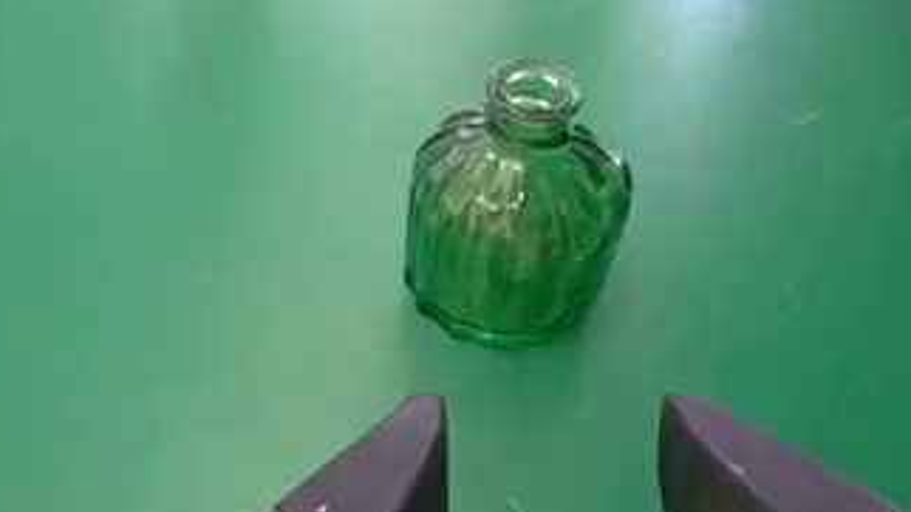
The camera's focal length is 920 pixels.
the green vase from gripper fingertips - 15.7 cm
